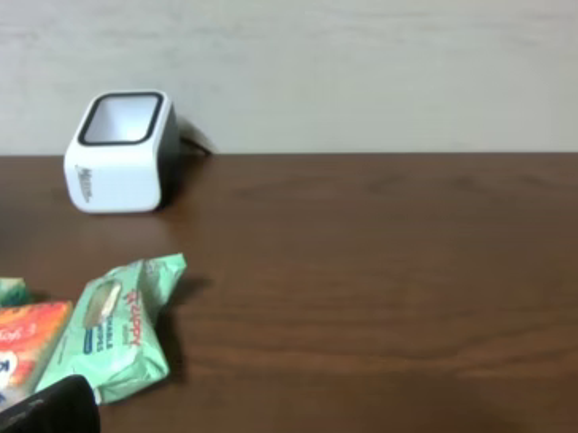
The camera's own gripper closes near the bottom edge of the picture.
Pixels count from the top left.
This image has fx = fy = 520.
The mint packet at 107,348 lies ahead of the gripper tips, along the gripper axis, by 16.6cm.
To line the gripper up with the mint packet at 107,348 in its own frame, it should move 14.0cm to the left and 11.1cm down.
